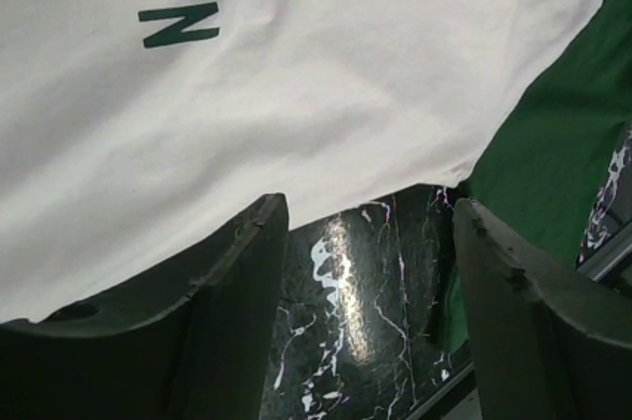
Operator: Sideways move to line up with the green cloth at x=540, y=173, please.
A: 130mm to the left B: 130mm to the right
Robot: B
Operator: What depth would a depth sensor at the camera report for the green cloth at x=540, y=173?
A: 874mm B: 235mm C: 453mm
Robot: C
